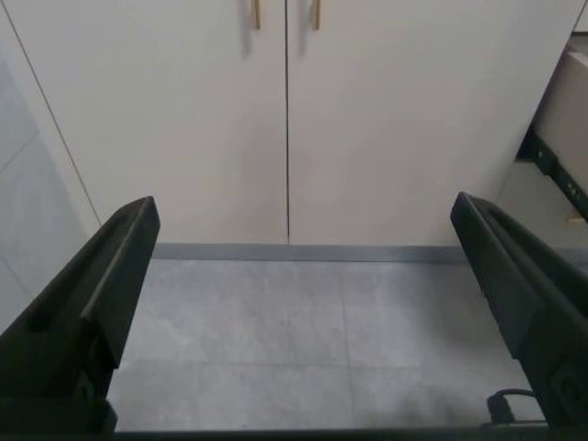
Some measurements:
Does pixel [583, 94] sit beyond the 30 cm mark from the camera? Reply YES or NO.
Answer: YES.
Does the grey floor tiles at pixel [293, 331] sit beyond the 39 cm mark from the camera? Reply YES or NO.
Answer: YES.
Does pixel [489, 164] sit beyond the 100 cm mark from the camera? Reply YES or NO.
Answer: NO.
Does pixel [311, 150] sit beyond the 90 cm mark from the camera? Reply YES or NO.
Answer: NO.
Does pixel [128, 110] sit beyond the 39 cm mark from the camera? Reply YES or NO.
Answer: YES.
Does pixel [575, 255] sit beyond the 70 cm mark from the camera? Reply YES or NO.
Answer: YES.
